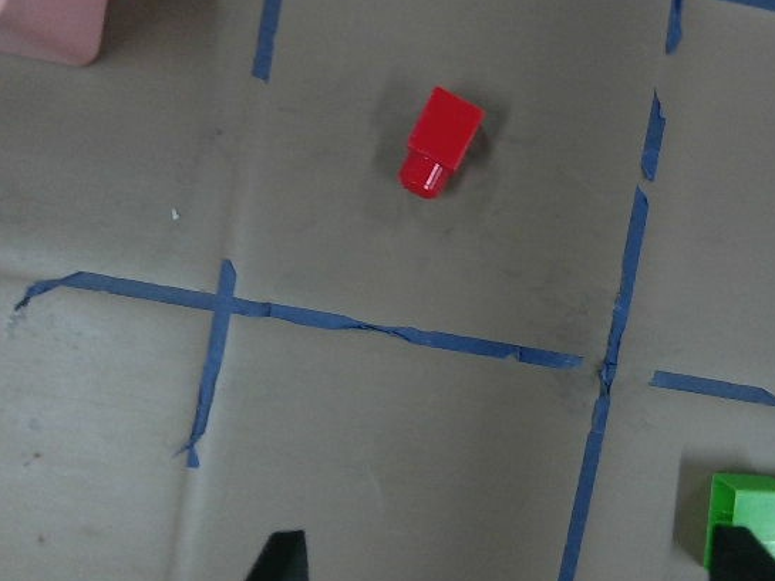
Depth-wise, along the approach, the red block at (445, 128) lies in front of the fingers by 217 millimeters.
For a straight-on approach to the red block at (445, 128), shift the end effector 19 millimeters to the left and 137 millimeters up.
